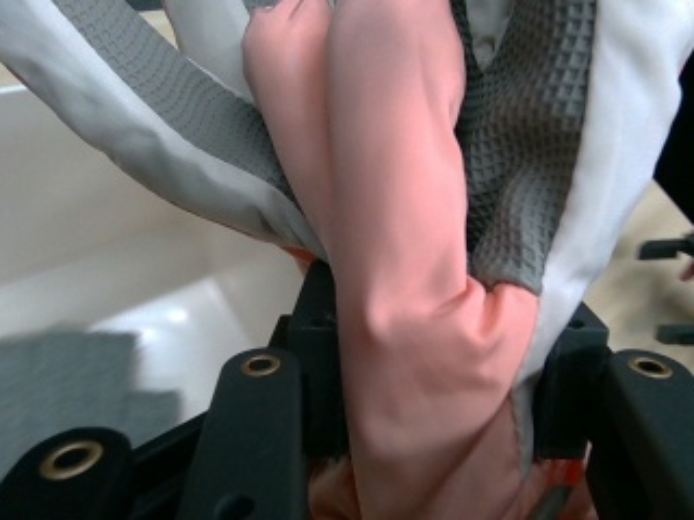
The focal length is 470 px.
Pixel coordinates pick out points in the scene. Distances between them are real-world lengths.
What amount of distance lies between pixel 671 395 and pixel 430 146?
0.048m

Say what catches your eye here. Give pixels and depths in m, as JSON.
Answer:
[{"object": "pink fabric", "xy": [410, 326], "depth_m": 0.067}]

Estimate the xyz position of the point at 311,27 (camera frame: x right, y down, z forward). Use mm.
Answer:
(-6, -39, 79)

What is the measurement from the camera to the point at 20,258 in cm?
29.2

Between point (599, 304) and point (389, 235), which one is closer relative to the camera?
point (389, 235)

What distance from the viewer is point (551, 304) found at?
0.232 ft

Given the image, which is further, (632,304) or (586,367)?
(632,304)

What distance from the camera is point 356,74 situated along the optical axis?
7.0cm

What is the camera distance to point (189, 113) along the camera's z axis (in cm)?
8.4

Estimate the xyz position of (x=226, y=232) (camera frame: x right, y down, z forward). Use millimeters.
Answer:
(-88, -20, 357)

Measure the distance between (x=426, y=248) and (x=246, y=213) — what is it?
0.117ft

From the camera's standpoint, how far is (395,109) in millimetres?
68

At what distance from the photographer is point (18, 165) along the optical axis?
24.0cm

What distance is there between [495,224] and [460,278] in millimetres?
12

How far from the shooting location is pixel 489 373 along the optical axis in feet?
0.223

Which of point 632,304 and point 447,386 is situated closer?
point 447,386

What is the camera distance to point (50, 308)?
0.298 metres

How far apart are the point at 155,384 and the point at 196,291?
0.216 ft
